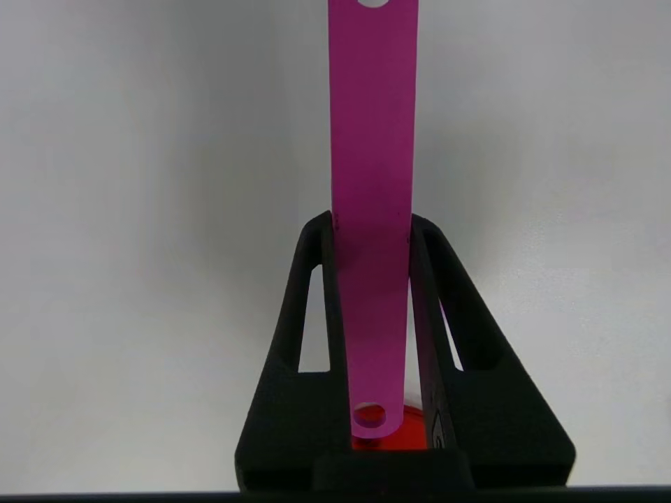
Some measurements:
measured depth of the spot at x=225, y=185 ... 0.161 metres.
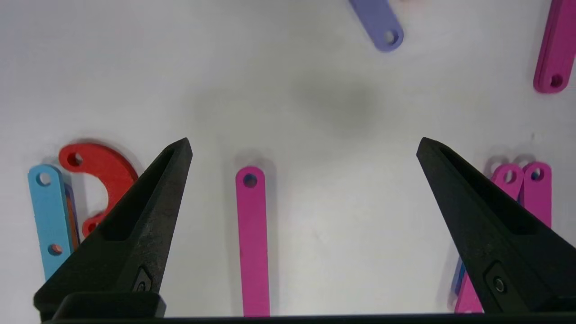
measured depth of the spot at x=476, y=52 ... 0.195 metres.
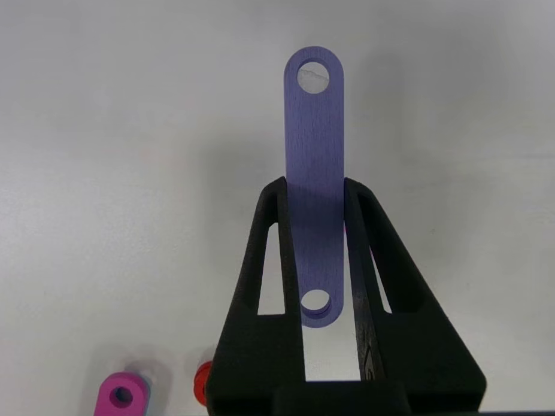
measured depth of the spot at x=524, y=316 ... 0.164 metres.
